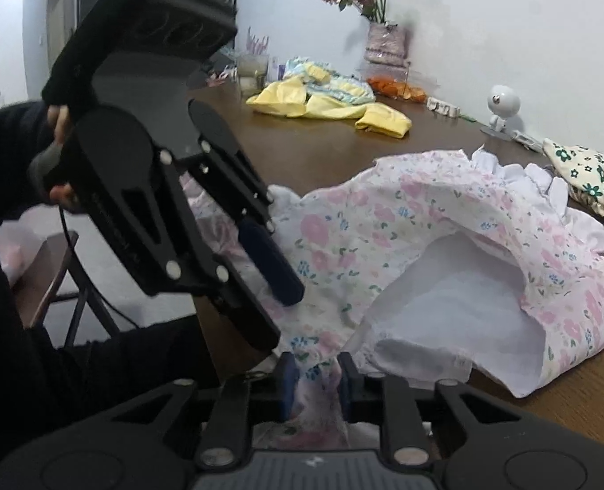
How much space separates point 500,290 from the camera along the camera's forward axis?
223 mm

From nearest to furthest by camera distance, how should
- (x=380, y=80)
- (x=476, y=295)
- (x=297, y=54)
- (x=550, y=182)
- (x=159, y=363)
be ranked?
1. (x=476, y=295)
2. (x=159, y=363)
3. (x=550, y=182)
4. (x=380, y=80)
5. (x=297, y=54)

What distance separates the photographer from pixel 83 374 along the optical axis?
265mm

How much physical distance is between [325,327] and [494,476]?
0.499ft

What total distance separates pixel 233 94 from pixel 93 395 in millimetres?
794

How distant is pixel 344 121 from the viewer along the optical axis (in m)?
0.598

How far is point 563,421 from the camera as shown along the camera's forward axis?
0.132m

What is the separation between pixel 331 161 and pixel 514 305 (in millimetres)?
285

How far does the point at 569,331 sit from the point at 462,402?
15.5 centimetres

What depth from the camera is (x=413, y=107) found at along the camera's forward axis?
0.784 metres

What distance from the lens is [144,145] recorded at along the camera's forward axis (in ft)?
0.448

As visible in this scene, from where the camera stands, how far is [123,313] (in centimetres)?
116.8

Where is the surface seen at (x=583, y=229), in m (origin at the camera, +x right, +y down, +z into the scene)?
(0.355, -0.032, 0.304)

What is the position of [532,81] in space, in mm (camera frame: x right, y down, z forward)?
(558, -430, 596)

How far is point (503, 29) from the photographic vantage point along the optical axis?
60.9 centimetres

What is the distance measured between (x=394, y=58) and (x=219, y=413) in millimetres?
1154

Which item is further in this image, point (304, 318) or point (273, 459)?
point (304, 318)

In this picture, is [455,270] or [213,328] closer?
[213,328]

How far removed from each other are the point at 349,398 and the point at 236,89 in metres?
0.966

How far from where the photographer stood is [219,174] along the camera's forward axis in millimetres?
188

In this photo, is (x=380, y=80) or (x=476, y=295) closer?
(x=476, y=295)

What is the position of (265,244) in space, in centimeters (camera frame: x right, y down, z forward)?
(-2.2, 0.0, 19.4)

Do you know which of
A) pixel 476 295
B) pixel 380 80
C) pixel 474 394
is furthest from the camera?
pixel 380 80
